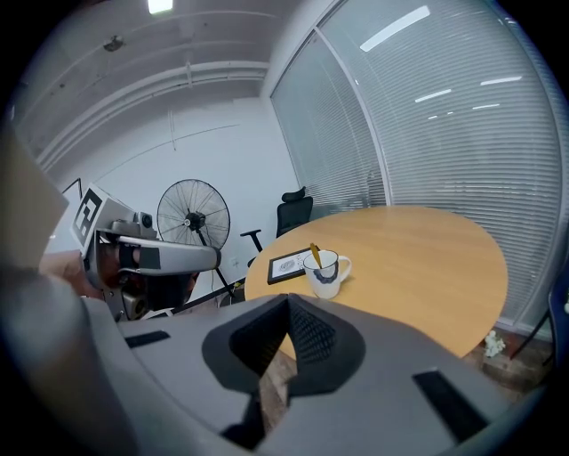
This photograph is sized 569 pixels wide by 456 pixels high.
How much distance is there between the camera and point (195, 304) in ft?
4.82

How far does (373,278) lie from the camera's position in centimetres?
28.5

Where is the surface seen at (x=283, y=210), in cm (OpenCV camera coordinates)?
(-4.3, -20.8, 166.2)

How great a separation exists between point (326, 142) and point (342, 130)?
0.20 metres

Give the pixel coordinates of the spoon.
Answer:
(316,253)

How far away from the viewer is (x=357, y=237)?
51.9 centimetres

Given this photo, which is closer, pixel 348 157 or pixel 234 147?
pixel 348 157

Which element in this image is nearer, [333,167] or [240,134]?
[333,167]

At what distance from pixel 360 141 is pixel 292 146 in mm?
902

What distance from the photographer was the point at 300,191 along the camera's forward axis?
1494 mm

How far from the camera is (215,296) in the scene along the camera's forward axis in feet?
5.18

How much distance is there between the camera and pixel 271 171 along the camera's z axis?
1.71 metres

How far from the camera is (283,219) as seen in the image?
1.63 meters

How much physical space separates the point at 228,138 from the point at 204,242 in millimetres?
1327

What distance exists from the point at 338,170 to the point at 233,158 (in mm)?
1260

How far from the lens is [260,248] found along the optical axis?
1.46m

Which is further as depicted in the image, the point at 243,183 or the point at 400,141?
the point at 243,183

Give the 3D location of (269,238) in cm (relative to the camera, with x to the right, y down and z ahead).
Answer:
(-22.8, 14.8, 180.8)
